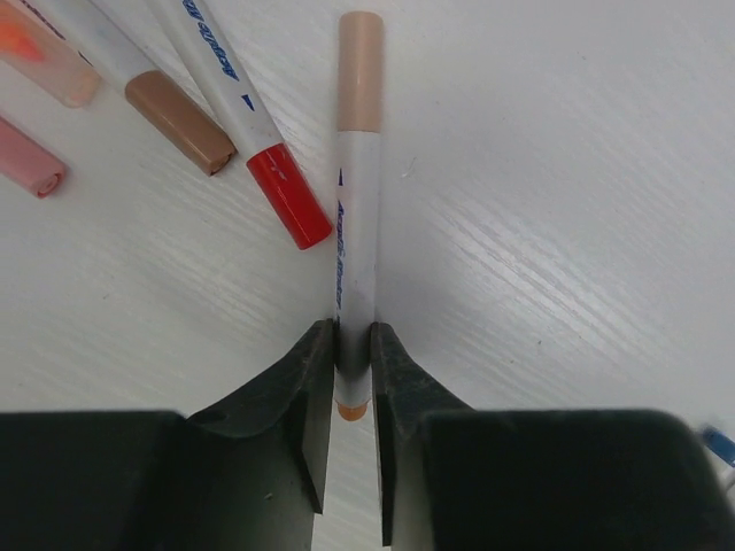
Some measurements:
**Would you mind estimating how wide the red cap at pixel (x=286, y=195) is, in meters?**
0.011 m

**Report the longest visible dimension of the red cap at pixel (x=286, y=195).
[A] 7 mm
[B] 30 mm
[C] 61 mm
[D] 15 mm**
[B]

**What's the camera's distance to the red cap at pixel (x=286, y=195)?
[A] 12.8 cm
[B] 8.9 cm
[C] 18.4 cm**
[A]

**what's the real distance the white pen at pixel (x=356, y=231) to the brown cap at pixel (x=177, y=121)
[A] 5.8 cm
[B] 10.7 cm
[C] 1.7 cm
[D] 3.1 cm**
[A]

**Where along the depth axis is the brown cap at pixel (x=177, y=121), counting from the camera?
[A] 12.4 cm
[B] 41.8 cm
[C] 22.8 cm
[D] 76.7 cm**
[A]

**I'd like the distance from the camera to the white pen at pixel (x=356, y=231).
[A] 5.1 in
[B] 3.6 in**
[A]

